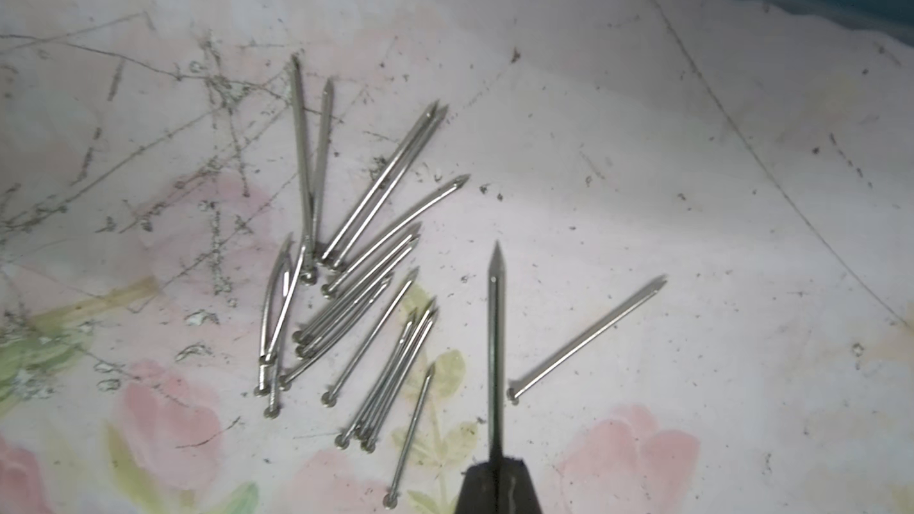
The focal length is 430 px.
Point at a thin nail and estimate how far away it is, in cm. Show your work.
Pixel: (653, 288)
Opposite edges: (509, 397), (663, 275)
Span in the image = sqrt((663 - 509)^2 + (397 - 275)^2) = 196 px
Physical span ≈ 7.8 cm
Distance = focal length * physical span / span in the image = 430 * 7.8 / 196 = 17.1 cm
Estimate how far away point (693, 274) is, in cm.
15.4
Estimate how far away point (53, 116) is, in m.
0.177
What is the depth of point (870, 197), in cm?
13.8
